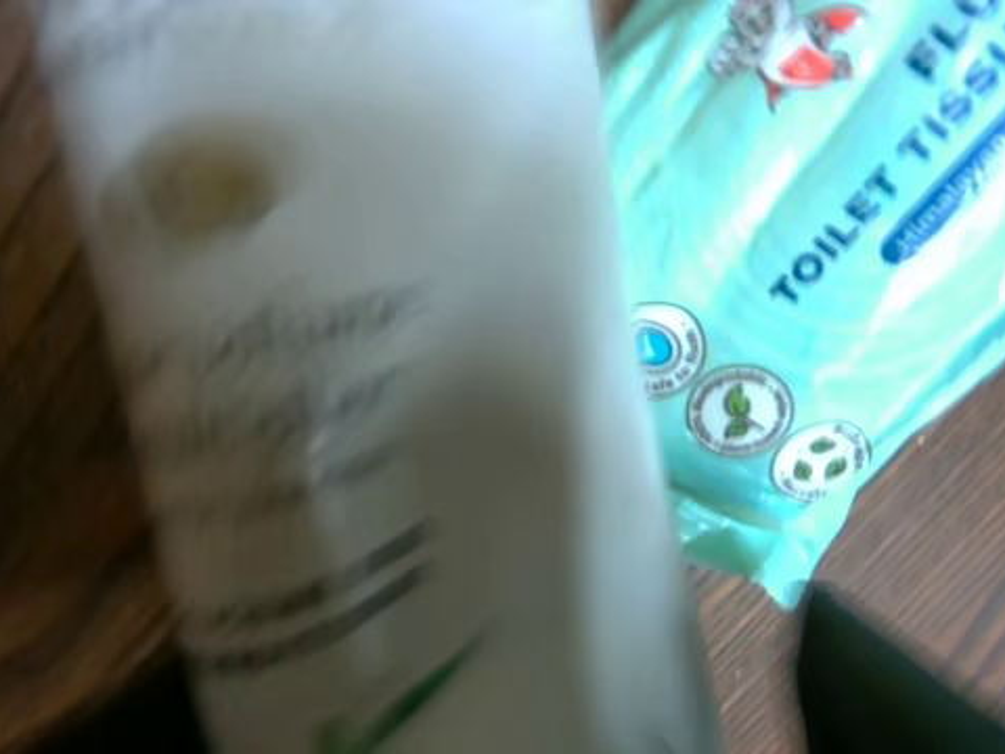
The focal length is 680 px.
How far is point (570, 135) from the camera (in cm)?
8.7
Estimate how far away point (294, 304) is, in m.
0.082
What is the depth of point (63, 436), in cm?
9.6
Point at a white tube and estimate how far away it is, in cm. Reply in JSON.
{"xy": [336, 149], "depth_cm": 8.1}
